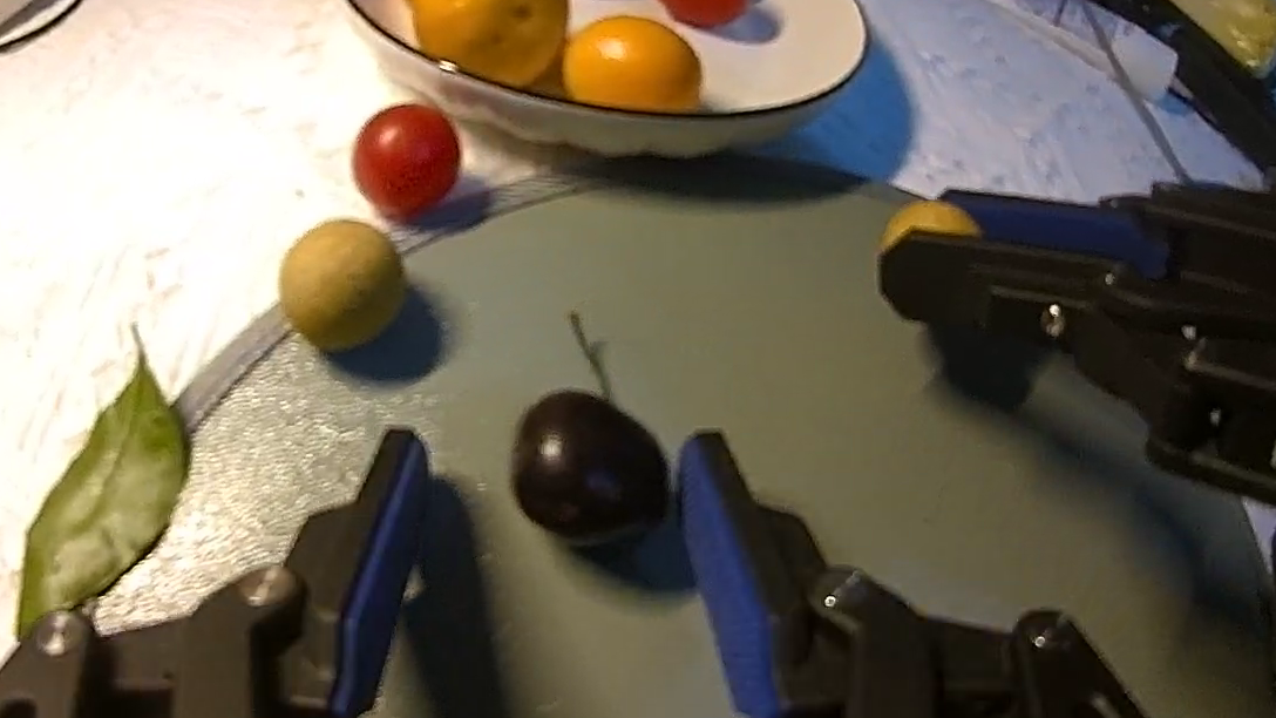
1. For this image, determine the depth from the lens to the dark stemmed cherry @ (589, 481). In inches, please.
4.3 in
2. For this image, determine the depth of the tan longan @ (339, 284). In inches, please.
5.2 in
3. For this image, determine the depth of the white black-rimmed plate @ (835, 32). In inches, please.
8.7 in
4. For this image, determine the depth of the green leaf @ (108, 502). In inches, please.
4.5 in
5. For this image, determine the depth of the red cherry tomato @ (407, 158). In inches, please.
6.3 in
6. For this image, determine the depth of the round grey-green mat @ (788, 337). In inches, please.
6.4 in
